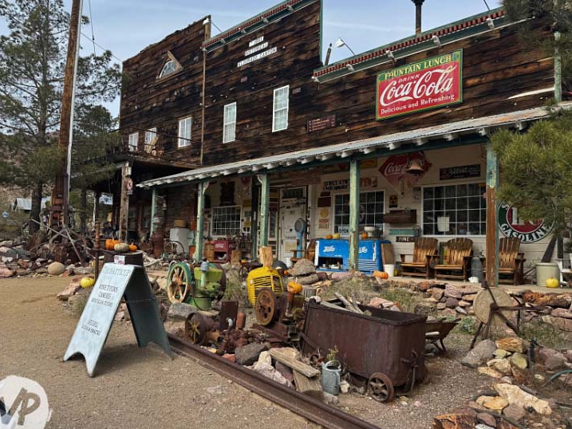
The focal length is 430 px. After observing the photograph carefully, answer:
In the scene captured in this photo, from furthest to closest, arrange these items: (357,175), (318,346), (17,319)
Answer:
(357,175)
(17,319)
(318,346)

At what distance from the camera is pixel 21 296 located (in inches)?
351

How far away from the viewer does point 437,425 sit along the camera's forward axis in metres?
3.47

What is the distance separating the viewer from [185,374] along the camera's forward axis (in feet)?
15.4

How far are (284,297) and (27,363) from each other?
3.09 metres

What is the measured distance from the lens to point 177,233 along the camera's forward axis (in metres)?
16.6

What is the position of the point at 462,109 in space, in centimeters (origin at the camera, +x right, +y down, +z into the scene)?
(416, -248, 1007)

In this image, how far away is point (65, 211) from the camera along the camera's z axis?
14.7 metres

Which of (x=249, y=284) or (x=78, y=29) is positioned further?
(x=78, y=29)

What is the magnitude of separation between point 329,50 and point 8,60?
12.3 metres

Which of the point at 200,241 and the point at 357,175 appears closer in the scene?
the point at 357,175

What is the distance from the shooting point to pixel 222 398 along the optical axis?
13.3 feet

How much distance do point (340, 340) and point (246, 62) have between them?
43.3 ft

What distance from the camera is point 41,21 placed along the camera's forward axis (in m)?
17.4

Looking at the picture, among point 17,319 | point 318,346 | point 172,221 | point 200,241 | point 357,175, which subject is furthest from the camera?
point 172,221

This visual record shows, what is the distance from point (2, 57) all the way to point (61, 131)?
4.26 meters

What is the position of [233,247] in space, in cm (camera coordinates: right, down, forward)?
(-183, 115, 1493)

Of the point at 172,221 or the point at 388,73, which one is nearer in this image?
the point at 388,73

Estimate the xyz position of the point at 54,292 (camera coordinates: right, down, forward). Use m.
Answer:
(-5.07, 1.70, 9.44)

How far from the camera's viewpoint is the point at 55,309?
7813 mm

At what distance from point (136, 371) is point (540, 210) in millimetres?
4408

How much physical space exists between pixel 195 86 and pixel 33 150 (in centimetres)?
665

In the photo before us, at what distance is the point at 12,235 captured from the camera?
21.1 m
